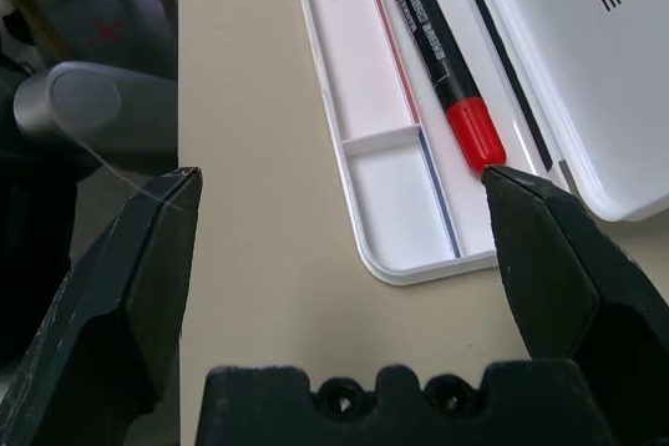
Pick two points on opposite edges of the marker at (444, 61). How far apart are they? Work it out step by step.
True size: about 1.6 cm
Edge pixels: (428, 69), (461, 53)
Apparent size = sqrt((461 - 428)^2 + (69 - 53)^2) = 37 px
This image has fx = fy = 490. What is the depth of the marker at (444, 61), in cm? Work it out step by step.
Depth = focal length * true size / apparent size = 490 * 1.6 / 37 = 21.2 cm
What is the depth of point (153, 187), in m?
0.10
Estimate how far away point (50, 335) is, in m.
0.07
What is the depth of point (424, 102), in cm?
22.8
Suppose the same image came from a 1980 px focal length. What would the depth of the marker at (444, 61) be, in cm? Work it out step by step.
Depth = focal length * true size / apparent size = 1980 * 1.6 / 37 = 85.6 cm
